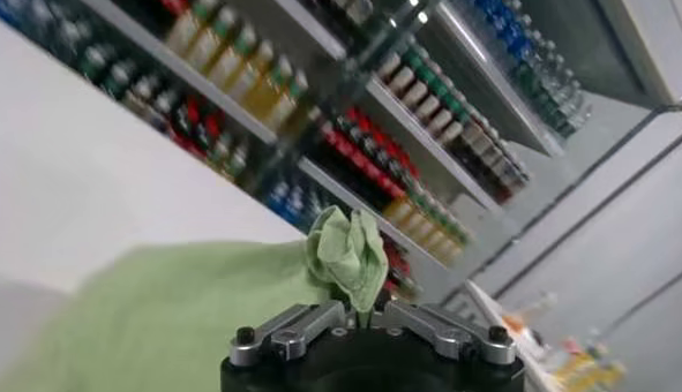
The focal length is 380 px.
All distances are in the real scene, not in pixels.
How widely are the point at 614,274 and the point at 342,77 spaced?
2765mm

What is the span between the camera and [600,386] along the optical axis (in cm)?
121.2

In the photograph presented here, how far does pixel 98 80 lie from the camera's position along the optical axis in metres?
1.128

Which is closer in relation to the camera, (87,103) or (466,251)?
(87,103)

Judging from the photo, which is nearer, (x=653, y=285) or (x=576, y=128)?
(x=576, y=128)

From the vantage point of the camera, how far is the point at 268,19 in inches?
55.24

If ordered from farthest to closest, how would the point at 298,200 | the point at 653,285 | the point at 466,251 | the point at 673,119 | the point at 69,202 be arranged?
the point at 653,285
the point at 673,119
the point at 466,251
the point at 298,200
the point at 69,202

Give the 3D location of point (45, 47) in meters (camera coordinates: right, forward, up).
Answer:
(-0.828, 1.052, 0.415)

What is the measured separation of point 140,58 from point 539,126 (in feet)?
5.089

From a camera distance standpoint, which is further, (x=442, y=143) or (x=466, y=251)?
(x=466, y=251)

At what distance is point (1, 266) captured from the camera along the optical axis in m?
0.242

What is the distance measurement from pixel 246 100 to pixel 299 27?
1.296 ft

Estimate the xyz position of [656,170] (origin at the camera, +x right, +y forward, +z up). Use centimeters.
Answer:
(204.6, 248.1, 16.8)

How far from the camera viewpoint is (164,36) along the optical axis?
1.116 m

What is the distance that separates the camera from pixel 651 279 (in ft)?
9.461

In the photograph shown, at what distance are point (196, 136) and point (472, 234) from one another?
1.234 m

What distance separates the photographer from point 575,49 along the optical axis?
1596 millimetres

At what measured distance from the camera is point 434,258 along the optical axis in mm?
1670

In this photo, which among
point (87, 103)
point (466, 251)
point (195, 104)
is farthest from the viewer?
point (466, 251)

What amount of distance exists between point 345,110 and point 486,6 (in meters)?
0.634

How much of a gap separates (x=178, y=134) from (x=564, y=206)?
7.771ft

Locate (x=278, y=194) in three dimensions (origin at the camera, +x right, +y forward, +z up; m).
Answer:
(-0.227, 1.387, 0.006)

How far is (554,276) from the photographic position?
2.720 metres
